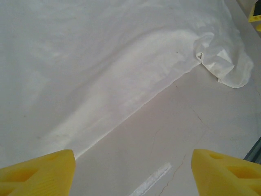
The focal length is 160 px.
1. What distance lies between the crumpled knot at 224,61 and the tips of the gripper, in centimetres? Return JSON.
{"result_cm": 36.3}
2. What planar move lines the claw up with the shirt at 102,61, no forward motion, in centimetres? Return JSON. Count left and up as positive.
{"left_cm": 4.8, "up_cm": 1.3}
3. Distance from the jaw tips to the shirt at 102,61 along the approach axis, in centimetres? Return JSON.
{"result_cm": 18.8}
